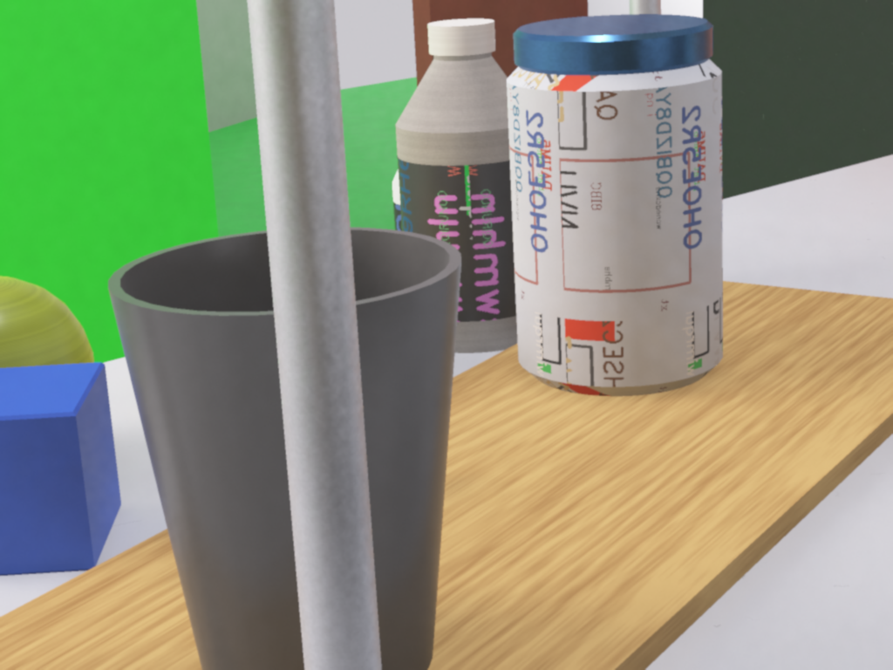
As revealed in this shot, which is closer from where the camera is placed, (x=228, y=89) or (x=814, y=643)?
(x=814, y=643)

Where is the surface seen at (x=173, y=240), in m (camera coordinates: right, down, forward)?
(-0.332, -0.115, 2.001)

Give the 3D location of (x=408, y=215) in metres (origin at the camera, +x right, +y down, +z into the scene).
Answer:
(-0.017, -0.055, 0.748)

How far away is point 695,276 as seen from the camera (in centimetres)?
64.4

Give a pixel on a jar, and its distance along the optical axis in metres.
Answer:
[616,202], 0.626 metres

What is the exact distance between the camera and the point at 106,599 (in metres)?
0.50

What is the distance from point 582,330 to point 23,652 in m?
0.27

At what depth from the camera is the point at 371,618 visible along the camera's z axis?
0.32 metres

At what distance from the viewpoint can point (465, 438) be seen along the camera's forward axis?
61.7 cm

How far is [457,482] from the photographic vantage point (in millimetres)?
574

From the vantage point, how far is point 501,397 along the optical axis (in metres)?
0.66

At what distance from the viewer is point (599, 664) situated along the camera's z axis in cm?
44.3

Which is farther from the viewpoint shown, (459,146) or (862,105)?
(862,105)

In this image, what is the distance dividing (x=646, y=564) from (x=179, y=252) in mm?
172

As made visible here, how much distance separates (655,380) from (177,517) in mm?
276

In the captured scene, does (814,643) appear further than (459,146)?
No

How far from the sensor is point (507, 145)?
0.73 metres

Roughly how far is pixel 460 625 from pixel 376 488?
3.21 inches

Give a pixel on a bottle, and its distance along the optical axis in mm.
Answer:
(464, 176), 726 mm
